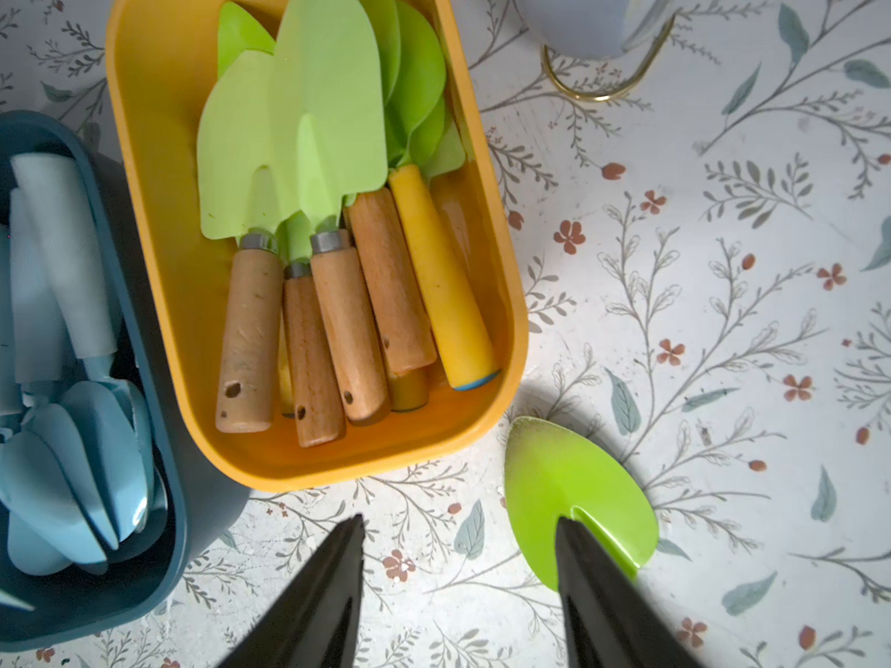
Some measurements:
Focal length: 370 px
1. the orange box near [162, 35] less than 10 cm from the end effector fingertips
no
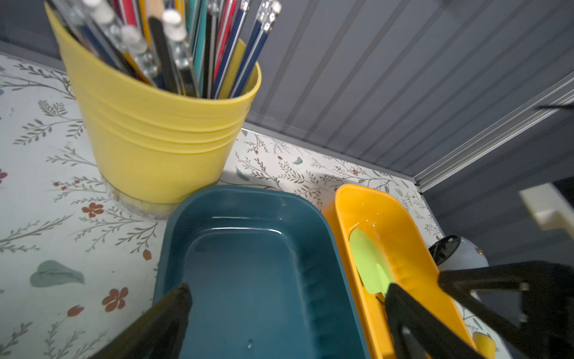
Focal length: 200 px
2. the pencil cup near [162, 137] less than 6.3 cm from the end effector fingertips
no
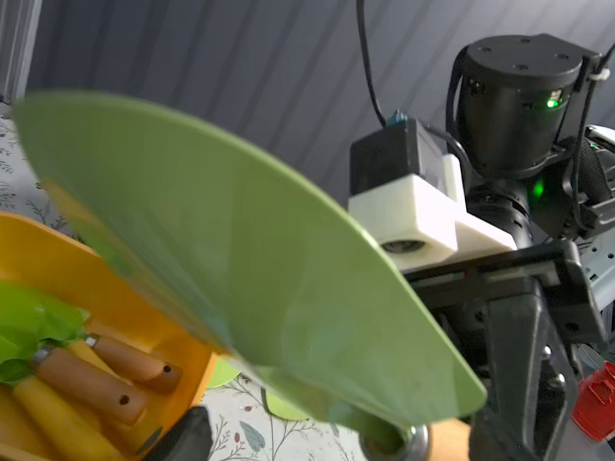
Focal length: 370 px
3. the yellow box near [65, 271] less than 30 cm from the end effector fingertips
no
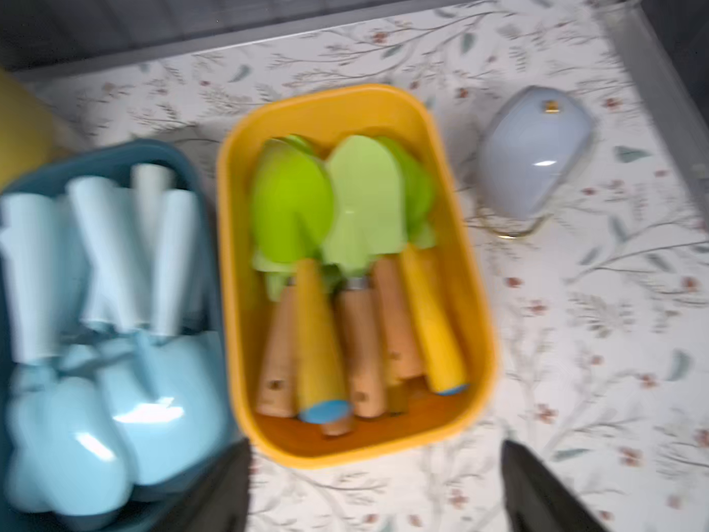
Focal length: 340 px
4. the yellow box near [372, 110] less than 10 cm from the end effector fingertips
no
